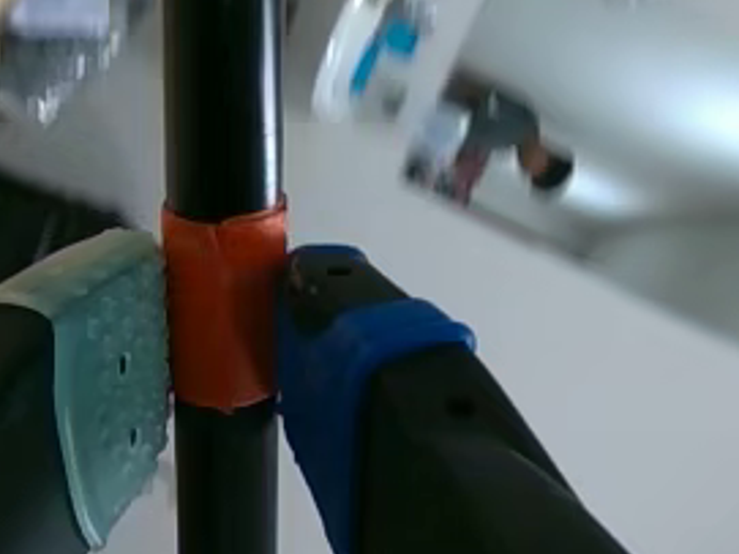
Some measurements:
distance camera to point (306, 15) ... 196cm
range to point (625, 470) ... 228cm
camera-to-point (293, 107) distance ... 225cm
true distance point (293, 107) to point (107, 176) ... 42cm
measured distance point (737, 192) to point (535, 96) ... 47cm
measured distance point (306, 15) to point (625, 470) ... 115cm
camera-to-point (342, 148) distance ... 226cm
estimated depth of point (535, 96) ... 227cm
